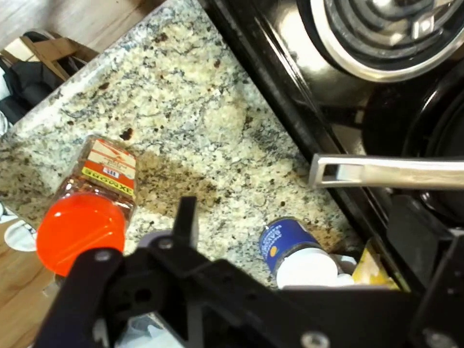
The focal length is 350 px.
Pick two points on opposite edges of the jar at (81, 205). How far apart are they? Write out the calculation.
Actual size ≈ 5.8 cm
Endpoints: (55, 193), (126, 226)
Apparent size = sqrt((126 - 55)^2 + (226 - 193)^2) = 78 px
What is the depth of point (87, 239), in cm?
23.3
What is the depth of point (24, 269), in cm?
135.2
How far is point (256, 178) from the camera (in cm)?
41.0
